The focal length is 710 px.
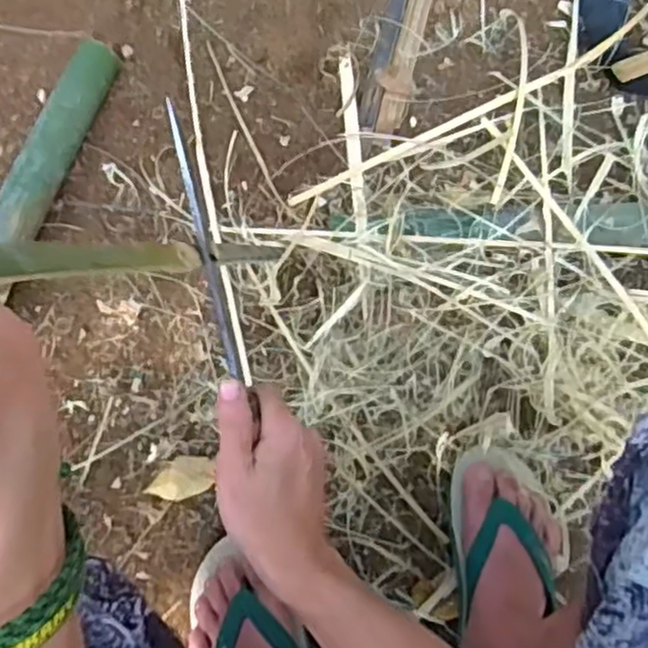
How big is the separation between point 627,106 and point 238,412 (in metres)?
0.670

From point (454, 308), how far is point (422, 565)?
0.849 ft

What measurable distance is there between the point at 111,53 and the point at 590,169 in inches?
24.25

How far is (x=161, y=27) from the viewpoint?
900 millimetres

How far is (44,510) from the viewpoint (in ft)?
0.730

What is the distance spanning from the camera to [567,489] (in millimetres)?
759

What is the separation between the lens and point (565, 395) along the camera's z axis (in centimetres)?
76.7

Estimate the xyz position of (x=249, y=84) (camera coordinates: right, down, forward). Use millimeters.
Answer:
(-96, -309, 887)

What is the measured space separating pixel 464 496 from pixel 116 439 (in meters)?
0.372

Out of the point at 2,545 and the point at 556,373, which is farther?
the point at 556,373

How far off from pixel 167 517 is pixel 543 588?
1.246 feet

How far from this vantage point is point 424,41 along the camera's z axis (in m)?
0.869

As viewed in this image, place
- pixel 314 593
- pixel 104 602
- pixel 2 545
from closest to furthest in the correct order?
pixel 2 545
pixel 314 593
pixel 104 602

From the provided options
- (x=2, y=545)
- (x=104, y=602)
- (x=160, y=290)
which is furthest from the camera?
(x=160, y=290)

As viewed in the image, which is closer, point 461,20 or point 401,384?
point 401,384

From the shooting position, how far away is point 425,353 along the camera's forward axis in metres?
0.786

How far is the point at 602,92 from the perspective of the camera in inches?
34.43

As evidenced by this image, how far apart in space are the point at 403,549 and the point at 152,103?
0.600 metres

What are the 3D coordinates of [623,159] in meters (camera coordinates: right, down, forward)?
(0.371, -0.203, 0.840)

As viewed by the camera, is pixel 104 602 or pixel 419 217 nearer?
pixel 104 602

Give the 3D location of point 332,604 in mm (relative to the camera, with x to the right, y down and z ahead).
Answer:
(6, 170, 467)

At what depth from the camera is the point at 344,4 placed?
0.884 meters

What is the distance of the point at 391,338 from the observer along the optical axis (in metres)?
0.788
